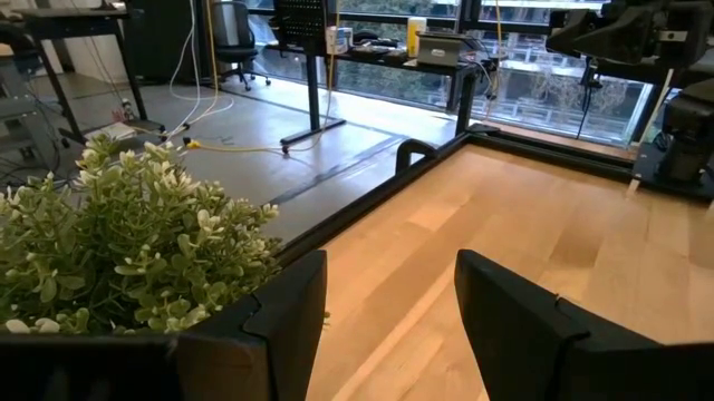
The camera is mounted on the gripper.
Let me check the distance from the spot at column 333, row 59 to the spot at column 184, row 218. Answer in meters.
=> That's roughly 2.240m.
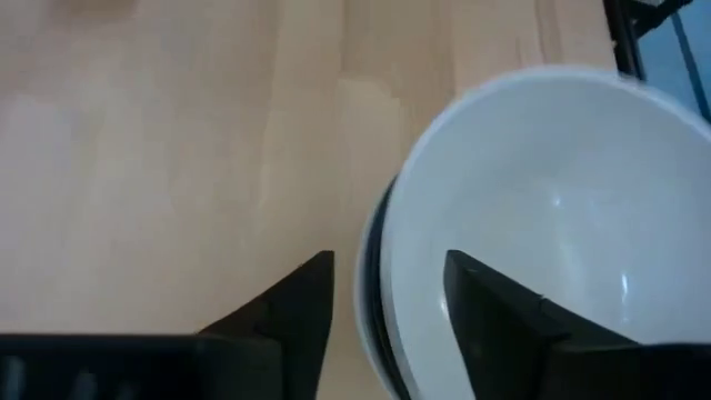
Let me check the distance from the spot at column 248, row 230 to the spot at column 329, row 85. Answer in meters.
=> That's roughly 0.121m.
